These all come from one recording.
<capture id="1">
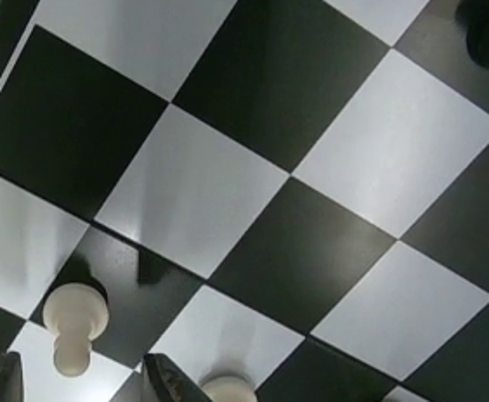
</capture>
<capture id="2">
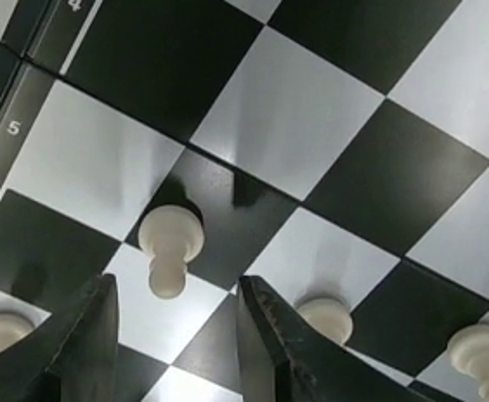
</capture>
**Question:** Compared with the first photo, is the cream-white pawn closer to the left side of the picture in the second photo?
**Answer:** No.

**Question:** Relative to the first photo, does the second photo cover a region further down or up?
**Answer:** Down.

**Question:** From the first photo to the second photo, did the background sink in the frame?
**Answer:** No.

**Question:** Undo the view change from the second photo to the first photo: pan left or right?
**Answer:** Left.

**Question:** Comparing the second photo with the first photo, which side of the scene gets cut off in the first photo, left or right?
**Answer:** Left.

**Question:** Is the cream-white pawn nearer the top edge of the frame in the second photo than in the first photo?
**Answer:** Yes.

